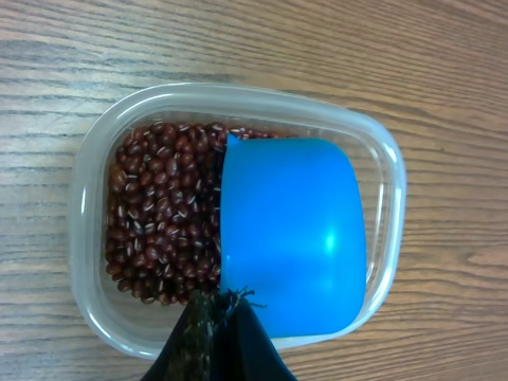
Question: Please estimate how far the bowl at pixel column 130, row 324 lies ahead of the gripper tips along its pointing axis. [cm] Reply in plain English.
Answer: The axial distance from the jaws to the bowl at pixel column 130, row 324 is 3.4 cm.

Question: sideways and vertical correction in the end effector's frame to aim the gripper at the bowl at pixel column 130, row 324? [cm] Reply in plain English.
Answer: The sideways and vertical offset from the gripper's axis to the bowl at pixel column 130, row 324 is 4.0 cm to the left and 3.9 cm down.

